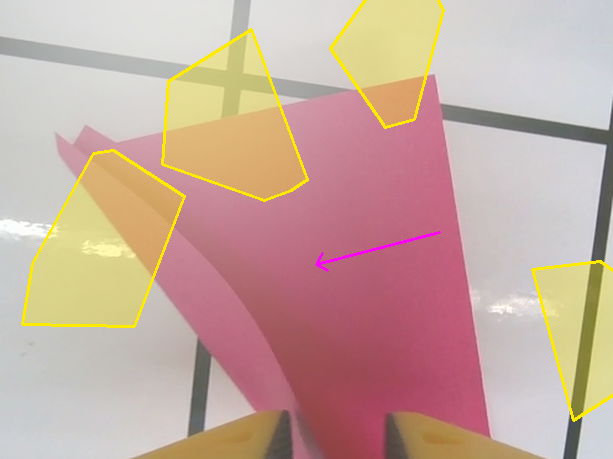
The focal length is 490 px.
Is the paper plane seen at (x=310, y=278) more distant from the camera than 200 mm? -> No.
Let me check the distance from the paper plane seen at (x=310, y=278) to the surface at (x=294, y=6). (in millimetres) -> 66 mm.
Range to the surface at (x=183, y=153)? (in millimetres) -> 116 mm.
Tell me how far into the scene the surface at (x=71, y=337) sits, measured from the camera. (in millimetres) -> 118 mm.
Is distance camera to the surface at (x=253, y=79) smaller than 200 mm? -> Yes.
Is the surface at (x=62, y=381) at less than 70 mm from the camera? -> No.
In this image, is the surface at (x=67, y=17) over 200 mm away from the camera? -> No.
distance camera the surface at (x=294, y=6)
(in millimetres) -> 121 mm.
